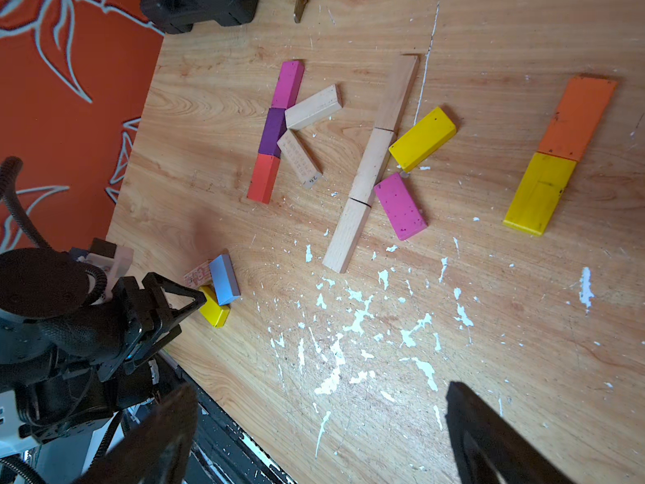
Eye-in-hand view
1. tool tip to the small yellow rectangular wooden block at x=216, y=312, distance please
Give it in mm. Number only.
332
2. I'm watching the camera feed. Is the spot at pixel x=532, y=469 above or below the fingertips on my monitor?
below
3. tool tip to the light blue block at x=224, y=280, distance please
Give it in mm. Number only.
322
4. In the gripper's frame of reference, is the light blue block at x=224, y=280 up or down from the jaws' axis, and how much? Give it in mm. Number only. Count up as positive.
-131
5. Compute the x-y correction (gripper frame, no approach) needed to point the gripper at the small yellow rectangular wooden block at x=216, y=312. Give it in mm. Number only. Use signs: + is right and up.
-151, -170
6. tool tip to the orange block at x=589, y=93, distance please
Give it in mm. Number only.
290
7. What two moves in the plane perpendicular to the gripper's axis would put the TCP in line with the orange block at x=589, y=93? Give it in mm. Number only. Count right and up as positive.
208, 86
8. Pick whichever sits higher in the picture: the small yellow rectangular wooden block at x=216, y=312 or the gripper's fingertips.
the small yellow rectangular wooden block at x=216, y=312
